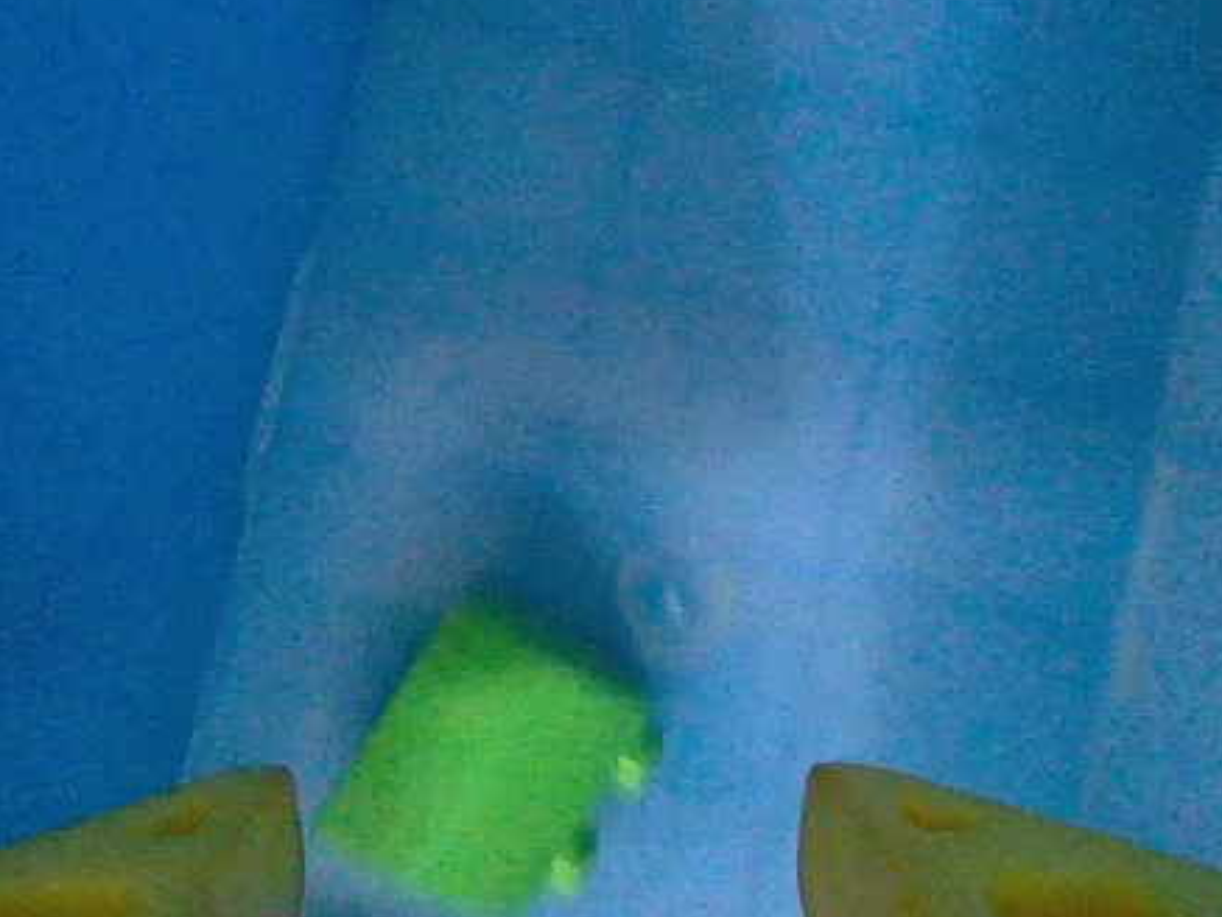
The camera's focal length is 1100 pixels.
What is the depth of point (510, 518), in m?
0.16
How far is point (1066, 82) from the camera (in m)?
0.16
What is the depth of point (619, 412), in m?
0.16
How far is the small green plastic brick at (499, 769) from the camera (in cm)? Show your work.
Real span: about 3.2 cm
Edge pixels: (422, 893), (572, 654)
Apparent span = sqrt((572 - 422)^2 + (893 - 654)^2) = 282 px
Distance = focal length * real span / apparent span = 1100 * 3.2 / 282 = 12.5 cm
